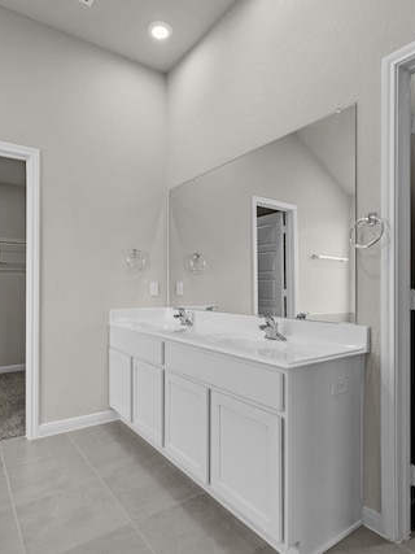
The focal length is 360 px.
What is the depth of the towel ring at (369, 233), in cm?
169.2
